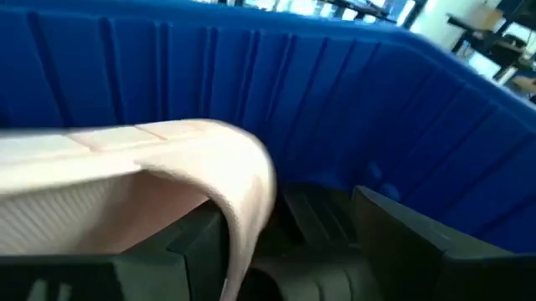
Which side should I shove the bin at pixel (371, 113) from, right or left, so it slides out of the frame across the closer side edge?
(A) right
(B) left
B
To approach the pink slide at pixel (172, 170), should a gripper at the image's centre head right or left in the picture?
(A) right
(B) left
B
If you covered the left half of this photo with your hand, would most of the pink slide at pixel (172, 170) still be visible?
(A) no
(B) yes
A
